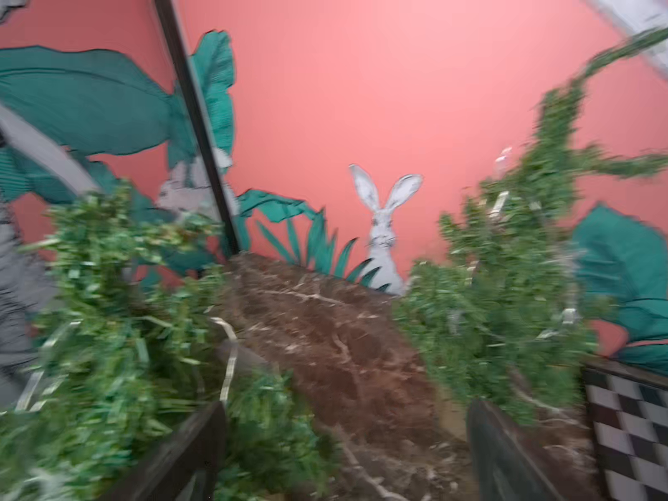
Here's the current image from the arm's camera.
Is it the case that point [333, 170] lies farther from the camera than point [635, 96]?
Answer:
yes
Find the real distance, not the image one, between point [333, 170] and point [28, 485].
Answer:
62.2 cm
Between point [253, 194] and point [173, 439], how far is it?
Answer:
81.8 cm
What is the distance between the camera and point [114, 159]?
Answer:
65.5 cm
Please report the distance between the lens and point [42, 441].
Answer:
16.3 cm
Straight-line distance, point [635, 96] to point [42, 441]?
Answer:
69.6 cm
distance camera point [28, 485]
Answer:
15.4 cm
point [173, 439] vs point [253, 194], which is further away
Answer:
point [253, 194]
